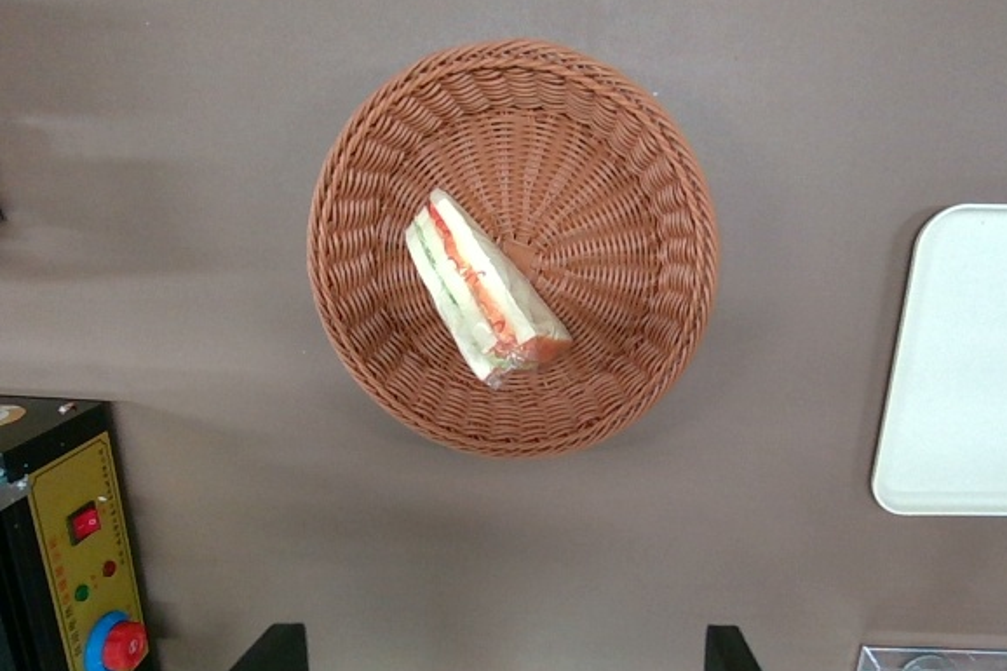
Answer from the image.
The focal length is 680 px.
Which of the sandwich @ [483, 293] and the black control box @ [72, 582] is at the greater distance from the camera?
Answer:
The black control box
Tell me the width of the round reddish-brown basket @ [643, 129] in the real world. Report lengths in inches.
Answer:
Approx. 11 in
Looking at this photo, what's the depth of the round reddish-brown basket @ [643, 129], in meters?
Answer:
Approx. 0.46 m
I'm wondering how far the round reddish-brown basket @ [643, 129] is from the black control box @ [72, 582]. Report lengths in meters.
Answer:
Approx. 0.56 m
